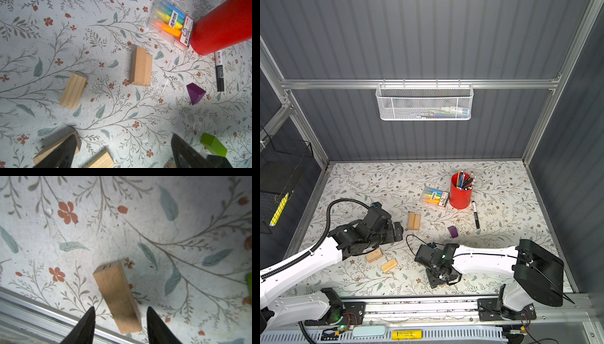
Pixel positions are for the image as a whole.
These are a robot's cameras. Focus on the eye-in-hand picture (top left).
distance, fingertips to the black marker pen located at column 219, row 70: 40.0cm
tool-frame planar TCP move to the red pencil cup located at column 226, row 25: right by 24.2cm; up by 10.5cm
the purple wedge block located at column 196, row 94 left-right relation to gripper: right
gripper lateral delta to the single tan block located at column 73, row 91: left by 9.4cm
